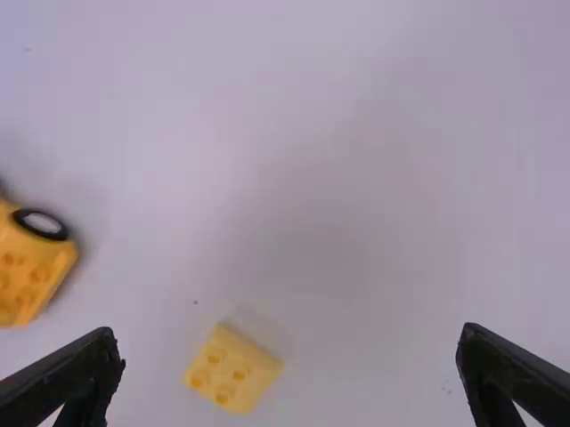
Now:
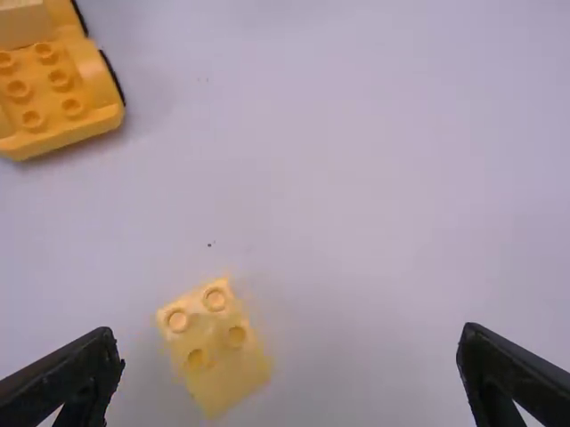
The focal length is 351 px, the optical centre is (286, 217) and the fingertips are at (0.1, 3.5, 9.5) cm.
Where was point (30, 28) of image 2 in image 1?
out of view
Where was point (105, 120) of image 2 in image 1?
[65, 265]
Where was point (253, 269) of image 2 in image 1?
[235, 305]
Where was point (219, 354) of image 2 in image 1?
[236, 387]
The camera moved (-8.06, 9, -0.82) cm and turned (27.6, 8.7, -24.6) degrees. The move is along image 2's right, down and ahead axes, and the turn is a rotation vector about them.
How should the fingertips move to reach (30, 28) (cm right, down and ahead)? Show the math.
Match in image 1: out of view, so can't triangulate
Depth ≈ 15.0 cm
Right of the camera ≈ -11.1 cm
Down from the camera ≈ -8.2 cm
Offset = (right, down, depth) - fingertips = (-11.1, -8.2, 15.0) - (0.1, 3.5, 9.5) = (-11.2, -11.7, 5.5) cm
Would closing now pinch that exact spot? no
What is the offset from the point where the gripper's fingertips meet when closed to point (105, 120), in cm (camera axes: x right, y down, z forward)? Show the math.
Match in image 1: (65, 265)
Lens distortion: small
Without the rotation = (65, 265) rotated by (-27.6, -8.7, 24.6) degrees = (-97, 330)
Disparity in y = 330 - 120 = 210 px
Pixels from centre = 330 - 217 = 113 px
Depth = (focal length · move down - pixels from centre · move ahead) / disparity = (351 · 9 - 113 · (-0.82)) / 210 = (3159 - (-92.66)) / 210 = 3251.66 / 210 = 15.5 cm
Right of the camera ≈ -8.1 cm
Down from the camera ≈ -4.4 cm
Offset = (right, down, depth) - fingertips = (-8.1, -4.4, 15.5) - (0.1, 3.5, 9.5) = (-8.2, -7.9, 6.0) cm
Would closing now pinch that exact spot? no
